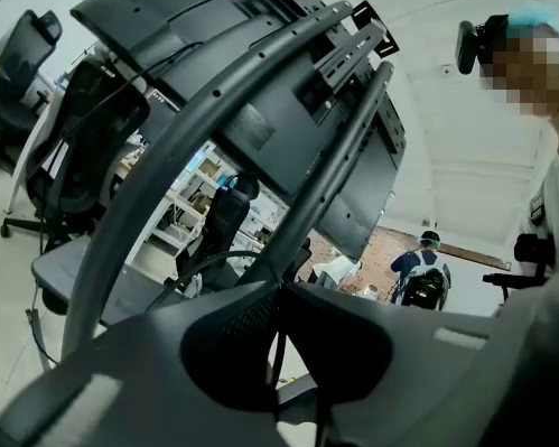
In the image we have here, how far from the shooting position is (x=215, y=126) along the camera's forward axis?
17.6 cm

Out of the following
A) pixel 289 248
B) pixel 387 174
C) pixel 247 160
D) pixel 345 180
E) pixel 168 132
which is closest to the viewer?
pixel 168 132

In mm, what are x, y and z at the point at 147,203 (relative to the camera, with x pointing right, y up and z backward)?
(-143, 18, -155)

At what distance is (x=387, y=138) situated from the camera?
1.402 ft

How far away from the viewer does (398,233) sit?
337.4 centimetres

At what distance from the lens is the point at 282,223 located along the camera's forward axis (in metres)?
0.26

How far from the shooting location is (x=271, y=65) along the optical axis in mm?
182

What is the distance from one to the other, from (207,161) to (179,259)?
139.6cm

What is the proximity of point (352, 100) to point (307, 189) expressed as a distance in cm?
32.9

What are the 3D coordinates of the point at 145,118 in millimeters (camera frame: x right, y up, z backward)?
(-569, 425, -516)

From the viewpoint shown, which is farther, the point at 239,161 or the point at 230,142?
the point at 239,161

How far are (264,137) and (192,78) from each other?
0.556 feet

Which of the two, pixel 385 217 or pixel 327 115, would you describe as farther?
pixel 385 217

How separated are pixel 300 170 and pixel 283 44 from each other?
237 mm

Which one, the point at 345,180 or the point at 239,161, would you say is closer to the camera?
the point at 239,161

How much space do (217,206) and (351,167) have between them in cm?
86.4

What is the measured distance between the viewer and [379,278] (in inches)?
126.90

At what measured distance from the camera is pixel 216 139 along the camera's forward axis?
276 millimetres

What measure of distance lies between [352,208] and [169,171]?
49.6 centimetres

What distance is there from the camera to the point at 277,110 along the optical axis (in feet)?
0.96

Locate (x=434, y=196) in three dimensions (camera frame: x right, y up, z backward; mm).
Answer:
(2624, 379, -2279)

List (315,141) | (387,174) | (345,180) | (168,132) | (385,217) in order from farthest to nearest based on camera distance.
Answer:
(385,217), (387,174), (345,180), (315,141), (168,132)

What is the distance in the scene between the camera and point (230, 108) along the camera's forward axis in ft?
0.57
